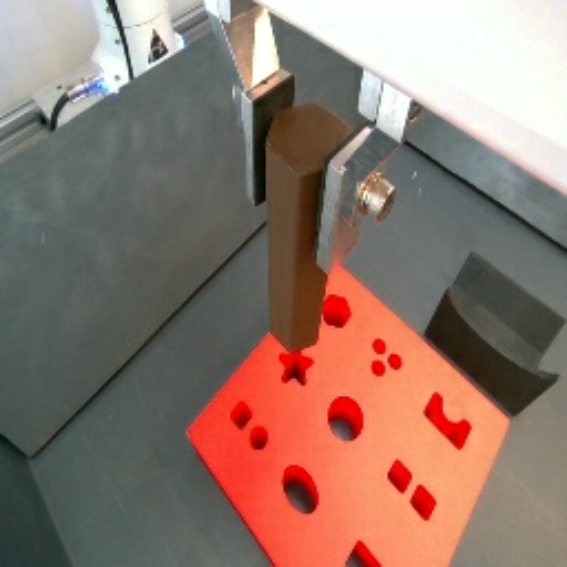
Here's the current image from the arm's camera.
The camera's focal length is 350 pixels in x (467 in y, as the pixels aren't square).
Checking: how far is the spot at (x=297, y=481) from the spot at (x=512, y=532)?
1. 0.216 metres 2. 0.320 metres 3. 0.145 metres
1.
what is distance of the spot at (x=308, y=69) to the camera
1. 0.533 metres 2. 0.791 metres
1.
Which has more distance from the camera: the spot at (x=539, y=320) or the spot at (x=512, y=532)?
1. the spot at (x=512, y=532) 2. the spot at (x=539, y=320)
2.
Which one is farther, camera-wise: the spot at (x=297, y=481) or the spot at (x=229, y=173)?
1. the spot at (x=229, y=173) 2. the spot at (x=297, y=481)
1.
